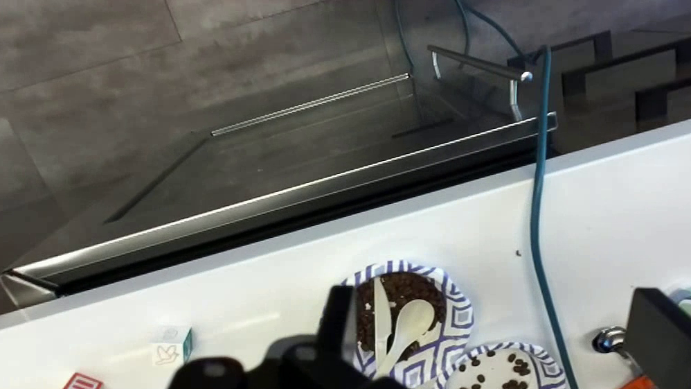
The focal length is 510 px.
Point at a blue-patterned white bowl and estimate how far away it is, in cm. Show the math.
Position in the image: (493, 369)
Opposite edges: (440, 385), (564, 377)
Apparent span = √((564 − 440)² + (385 − 377)²) = 124 px
Actual span ≈ 14.2 cm
Depth = focal length × actual span ÷ apparent span = 510 × 14.2 ÷ 124 = 58.4 cm
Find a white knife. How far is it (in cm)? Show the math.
Position in the image: (382, 307)
Opposite edges: (381, 283), (383, 358)
Apparent span = √((383 − 381)² + (358 − 283)²) = 75 px
Actual span ≈ 7.9 cm
Depth = focal length × actual span ÷ apparent span = 510 × 7.9 ÷ 75 = 53.7 cm
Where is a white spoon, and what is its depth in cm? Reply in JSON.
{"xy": [416, 314], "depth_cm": 52.4}
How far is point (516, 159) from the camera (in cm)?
54.0
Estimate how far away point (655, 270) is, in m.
0.546
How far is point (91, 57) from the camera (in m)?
1.182
